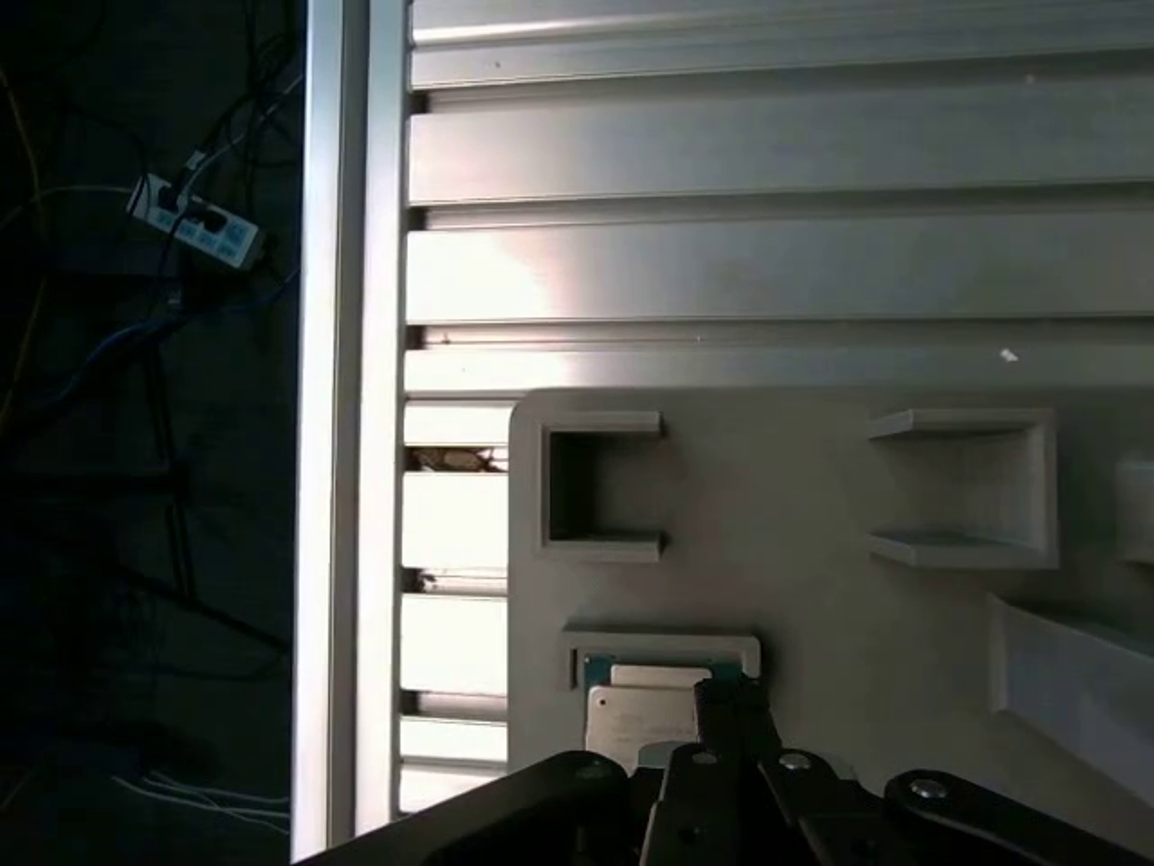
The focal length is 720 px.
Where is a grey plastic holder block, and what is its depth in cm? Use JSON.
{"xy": [976, 468], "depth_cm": 19.9}
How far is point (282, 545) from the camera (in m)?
1.130
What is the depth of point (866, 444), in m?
0.209
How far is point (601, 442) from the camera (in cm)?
21.8
